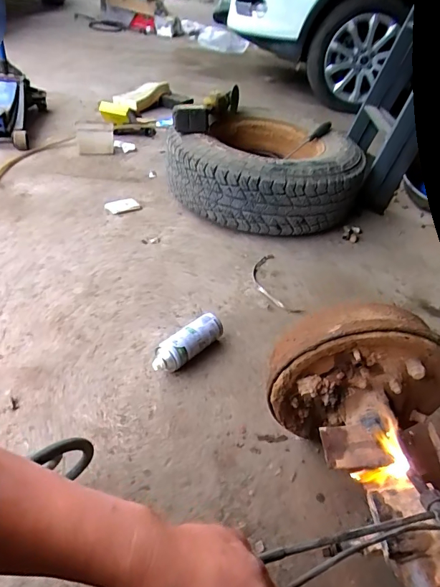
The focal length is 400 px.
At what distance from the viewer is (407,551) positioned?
47.3 centimetres

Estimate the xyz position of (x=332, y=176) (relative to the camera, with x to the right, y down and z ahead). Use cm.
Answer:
(32.8, -34.0, 116.4)

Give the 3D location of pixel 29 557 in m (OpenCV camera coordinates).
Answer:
(-0.126, 0.174, 0.265)

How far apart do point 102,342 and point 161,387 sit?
18.3cm

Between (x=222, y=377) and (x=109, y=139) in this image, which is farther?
(x=109, y=139)

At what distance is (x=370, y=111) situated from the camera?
160.6 centimetres

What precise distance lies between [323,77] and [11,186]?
1.733 metres

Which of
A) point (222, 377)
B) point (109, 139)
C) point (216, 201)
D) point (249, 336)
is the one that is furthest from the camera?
point (109, 139)

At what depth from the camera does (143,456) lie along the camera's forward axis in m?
0.718

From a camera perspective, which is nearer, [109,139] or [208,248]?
[208,248]

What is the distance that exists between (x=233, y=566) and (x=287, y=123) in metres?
1.403

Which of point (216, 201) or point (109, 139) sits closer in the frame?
point (216, 201)

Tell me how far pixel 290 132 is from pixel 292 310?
751 mm

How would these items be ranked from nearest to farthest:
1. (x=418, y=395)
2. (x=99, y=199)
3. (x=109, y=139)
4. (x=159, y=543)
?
(x=159, y=543), (x=418, y=395), (x=99, y=199), (x=109, y=139)

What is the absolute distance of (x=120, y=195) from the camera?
1381 millimetres

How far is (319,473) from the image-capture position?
731mm

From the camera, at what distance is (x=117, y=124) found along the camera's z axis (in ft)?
5.498

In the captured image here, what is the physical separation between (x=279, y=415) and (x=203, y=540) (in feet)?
1.381

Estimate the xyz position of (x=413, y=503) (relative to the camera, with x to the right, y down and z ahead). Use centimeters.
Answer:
(24.3, 26.4, 50.5)

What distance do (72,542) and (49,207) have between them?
1219mm

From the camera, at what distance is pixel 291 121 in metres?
1.436

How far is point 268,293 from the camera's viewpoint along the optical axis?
1.091 metres

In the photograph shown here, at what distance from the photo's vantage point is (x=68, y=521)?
273 mm
